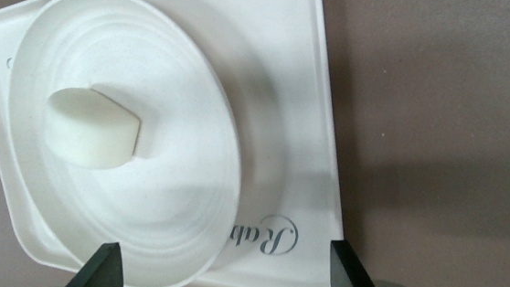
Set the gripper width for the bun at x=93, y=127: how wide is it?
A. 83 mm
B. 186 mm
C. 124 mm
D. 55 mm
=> D
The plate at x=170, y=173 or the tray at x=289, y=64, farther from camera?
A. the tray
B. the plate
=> B
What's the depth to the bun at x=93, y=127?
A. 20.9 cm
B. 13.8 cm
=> A
